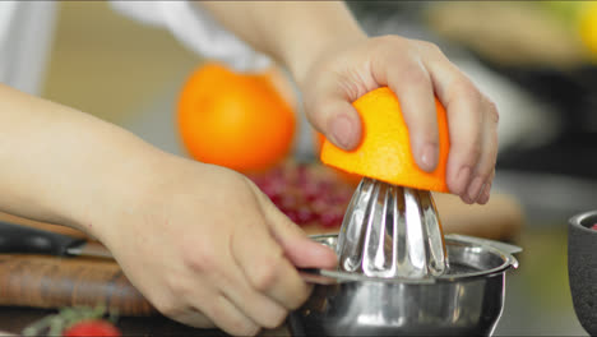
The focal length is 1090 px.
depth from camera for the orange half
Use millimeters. Approximately 647 millimeters.
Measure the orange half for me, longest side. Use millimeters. Best guess, 73 millimeters.
